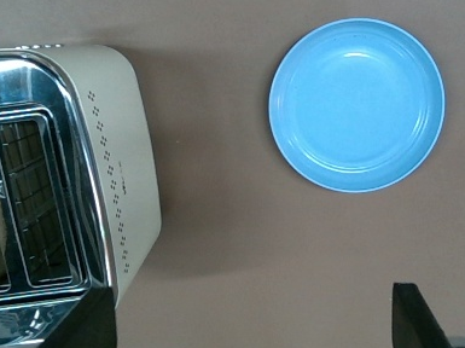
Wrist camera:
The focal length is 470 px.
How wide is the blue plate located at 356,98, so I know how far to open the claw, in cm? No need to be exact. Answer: Approx. 20 cm.
